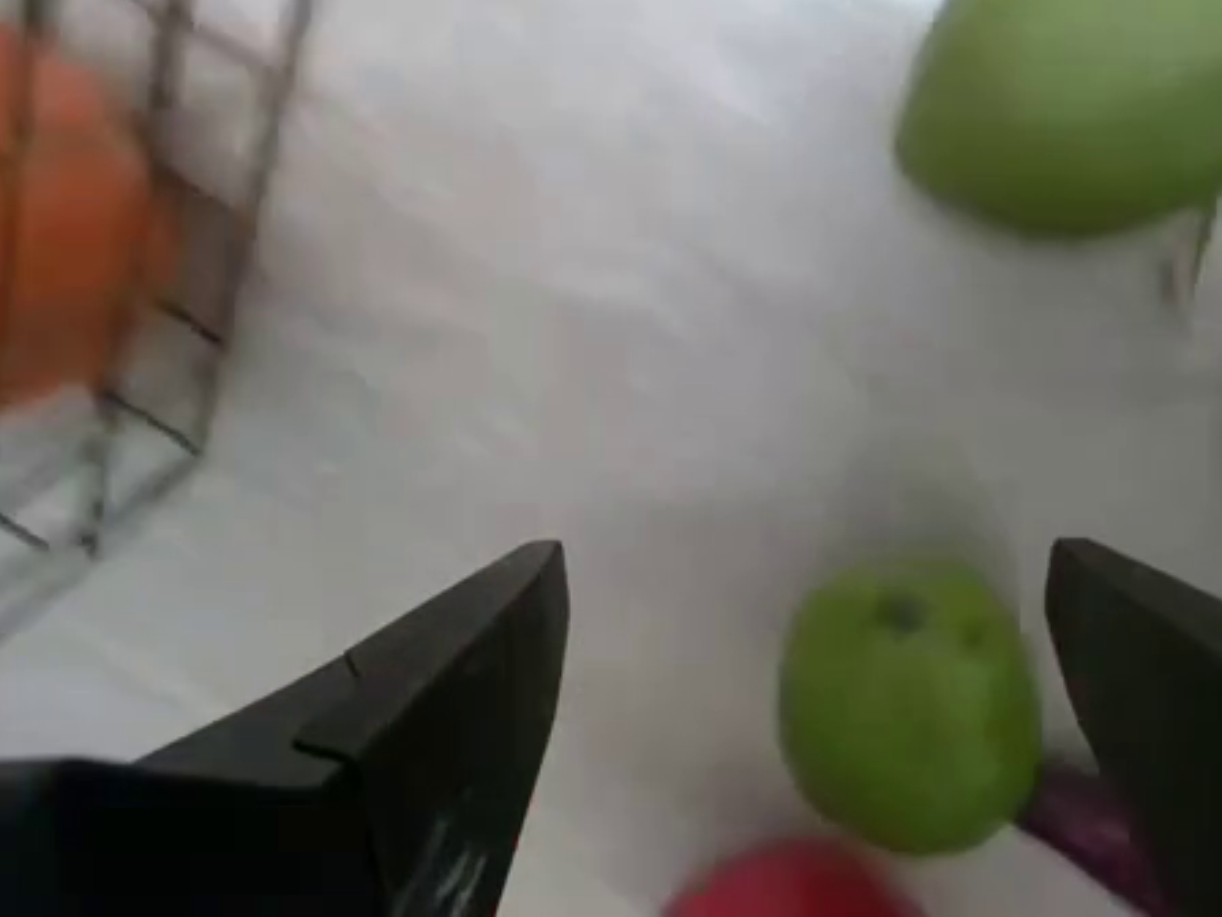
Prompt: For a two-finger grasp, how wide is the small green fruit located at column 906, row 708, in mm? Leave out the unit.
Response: 41

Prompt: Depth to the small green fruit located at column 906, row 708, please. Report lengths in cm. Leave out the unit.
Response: 13.2

